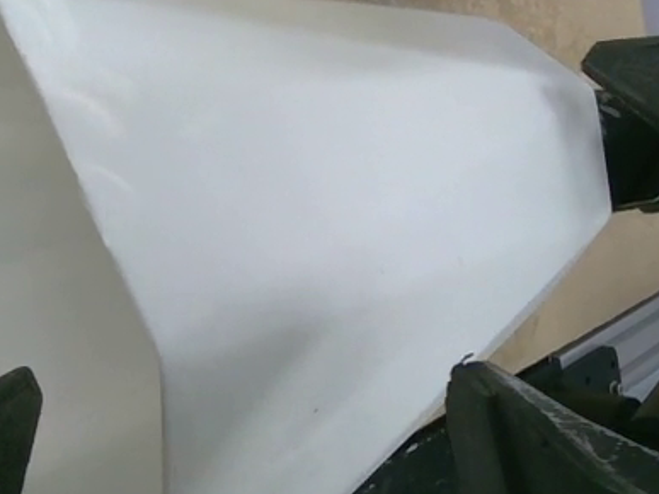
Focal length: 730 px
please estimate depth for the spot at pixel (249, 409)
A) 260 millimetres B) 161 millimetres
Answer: B
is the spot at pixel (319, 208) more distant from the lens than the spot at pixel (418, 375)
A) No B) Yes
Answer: A
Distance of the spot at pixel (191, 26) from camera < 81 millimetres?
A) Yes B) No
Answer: B
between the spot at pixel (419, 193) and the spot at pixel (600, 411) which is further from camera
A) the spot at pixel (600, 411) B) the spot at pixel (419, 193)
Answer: A
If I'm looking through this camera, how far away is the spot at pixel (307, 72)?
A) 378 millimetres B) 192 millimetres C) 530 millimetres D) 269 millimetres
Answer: B
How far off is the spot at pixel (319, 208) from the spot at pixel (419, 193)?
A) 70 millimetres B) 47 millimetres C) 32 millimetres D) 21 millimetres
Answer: B
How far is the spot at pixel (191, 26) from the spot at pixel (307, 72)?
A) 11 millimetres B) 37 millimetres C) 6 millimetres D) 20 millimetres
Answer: B
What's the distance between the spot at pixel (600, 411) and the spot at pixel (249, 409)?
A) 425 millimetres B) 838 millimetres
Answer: A
